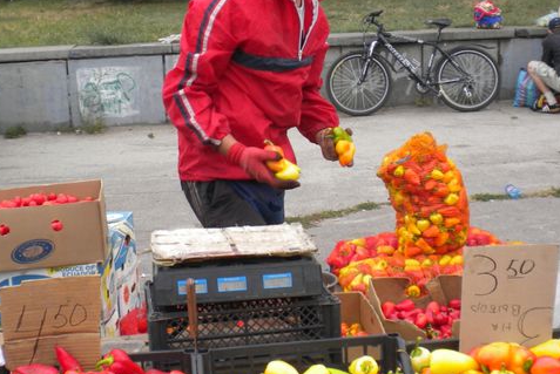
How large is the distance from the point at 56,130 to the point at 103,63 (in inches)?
42.6

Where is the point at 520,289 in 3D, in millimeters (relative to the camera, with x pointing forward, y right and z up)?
(2903, 765, -326)

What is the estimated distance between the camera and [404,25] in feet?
46.7

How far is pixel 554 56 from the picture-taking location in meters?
11.5

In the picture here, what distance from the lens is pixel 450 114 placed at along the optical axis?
11.9 meters

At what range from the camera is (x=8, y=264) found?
14.2 ft

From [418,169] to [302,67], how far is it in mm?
1256

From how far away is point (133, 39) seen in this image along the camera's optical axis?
13.1 m

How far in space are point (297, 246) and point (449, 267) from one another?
1783mm

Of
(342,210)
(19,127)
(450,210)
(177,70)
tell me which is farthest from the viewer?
(19,127)

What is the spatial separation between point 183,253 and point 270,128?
0.87 metres

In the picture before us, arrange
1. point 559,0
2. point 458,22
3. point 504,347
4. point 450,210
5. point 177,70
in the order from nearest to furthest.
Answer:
point 504,347 < point 177,70 < point 450,210 < point 458,22 < point 559,0

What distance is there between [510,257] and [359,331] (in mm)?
1308

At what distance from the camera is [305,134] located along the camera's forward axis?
13.1 ft

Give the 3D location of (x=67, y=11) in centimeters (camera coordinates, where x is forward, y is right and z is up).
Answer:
(2055, -492, 408)

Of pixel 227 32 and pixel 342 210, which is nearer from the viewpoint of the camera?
pixel 227 32

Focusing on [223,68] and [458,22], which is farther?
[458,22]

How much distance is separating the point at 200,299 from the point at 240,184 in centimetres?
79

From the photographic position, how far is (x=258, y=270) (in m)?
2.93

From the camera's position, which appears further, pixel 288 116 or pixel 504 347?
pixel 288 116

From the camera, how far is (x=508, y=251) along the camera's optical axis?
2.90m

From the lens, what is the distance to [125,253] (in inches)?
193

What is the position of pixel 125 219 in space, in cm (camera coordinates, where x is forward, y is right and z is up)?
(497, -87, -18)
